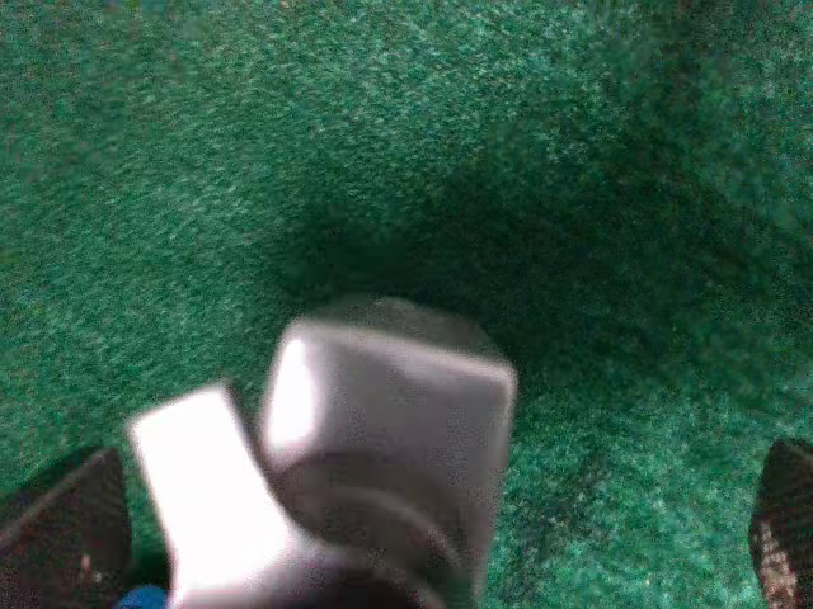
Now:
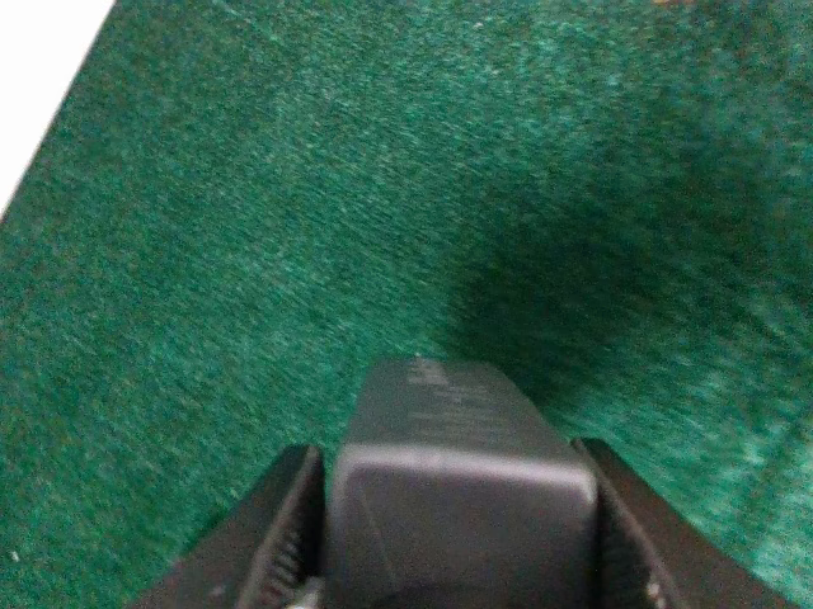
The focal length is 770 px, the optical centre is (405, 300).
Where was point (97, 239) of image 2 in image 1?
out of view
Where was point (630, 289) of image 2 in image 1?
[707, 250]
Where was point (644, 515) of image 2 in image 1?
on the gripper
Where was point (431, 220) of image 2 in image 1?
[443, 149]
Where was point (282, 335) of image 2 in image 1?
[236, 303]
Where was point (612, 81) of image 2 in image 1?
out of view
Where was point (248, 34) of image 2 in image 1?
out of view
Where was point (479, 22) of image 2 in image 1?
out of view
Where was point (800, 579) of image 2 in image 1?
out of view
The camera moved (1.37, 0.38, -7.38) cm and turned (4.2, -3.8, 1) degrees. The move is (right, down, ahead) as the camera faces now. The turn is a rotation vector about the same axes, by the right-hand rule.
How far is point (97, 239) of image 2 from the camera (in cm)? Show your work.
Match in image 1: out of view, so can't triangulate
Depth by eye ≈ 28.7 cm
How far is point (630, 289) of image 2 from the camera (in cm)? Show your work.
Match in image 1: (707, 250)
Lens distortion: small
Corrected for the turn = (707, 250) rotated by (-4.2, 3.8, -1) degrees = (766, 300)
Parallax in x = 766 - 630 = 136 px
Pixels from centre = 766 - 405 = 361 px
Depth = (focal length * move right - pixels from centre * move ahead) / parallax = (770 * 1.37 - 361 * (-7.38)) / 136 = (1054.9 - (-2664.18)) / 136 = 3719.08 / 136 = 27.3 cm
